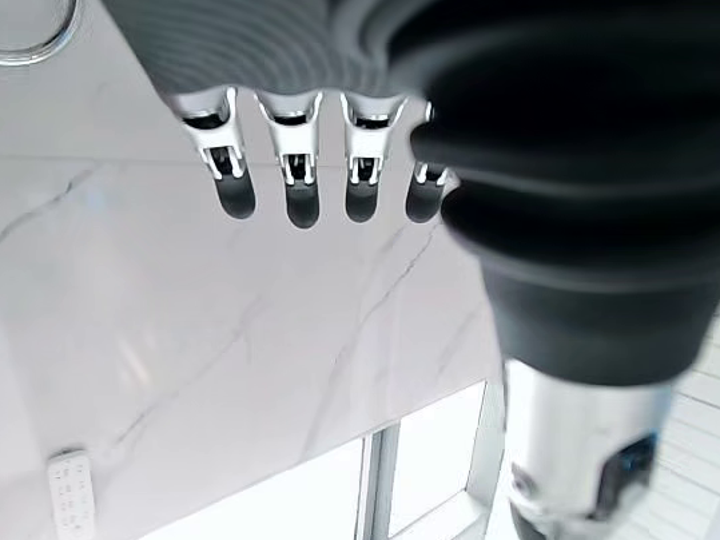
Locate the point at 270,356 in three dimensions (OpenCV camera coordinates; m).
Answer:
(-0.216, 0.208, 0.988)

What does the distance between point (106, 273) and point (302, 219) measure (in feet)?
2.342

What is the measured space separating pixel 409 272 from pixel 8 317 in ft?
2.904

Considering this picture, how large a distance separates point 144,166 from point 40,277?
25.5 cm

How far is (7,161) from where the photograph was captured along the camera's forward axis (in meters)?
0.650

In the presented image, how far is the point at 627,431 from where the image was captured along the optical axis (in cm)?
6.5

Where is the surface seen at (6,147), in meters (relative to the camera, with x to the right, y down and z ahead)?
(-0.536, -0.184, 0.647)

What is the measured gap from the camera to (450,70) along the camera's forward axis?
0.188 feet

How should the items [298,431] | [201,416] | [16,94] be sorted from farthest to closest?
[298,431] → [201,416] → [16,94]

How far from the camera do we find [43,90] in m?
0.663

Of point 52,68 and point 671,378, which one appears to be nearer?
point 671,378

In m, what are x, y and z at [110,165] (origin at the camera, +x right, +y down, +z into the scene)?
(-0.428, -0.178, 0.732)

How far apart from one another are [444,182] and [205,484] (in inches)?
41.35

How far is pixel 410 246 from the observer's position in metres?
1.178

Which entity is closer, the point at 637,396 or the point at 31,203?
the point at 637,396

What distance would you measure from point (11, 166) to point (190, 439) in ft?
2.026

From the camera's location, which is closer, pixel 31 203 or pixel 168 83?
pixel 168 83

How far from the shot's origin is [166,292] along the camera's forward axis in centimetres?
82.3

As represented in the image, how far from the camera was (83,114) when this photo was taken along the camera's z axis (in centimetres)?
69.8

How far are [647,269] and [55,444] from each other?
985 millimetres

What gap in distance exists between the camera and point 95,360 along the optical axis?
2.536ft

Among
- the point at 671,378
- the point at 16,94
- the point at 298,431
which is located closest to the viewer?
the point at 671,378

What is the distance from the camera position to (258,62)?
0.246ft
